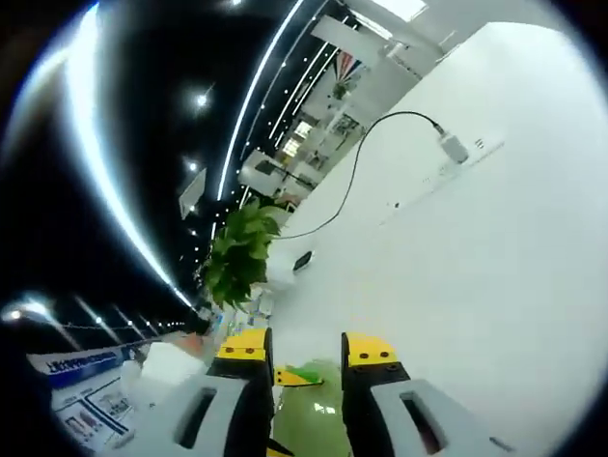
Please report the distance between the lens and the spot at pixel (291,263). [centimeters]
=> 74.7 centimetres.
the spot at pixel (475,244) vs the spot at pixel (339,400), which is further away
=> The spot at pixel (475,244).
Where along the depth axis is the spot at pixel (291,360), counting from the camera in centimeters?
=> 41.0 centimetres.
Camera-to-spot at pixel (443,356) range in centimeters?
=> 14.0 centimetres.
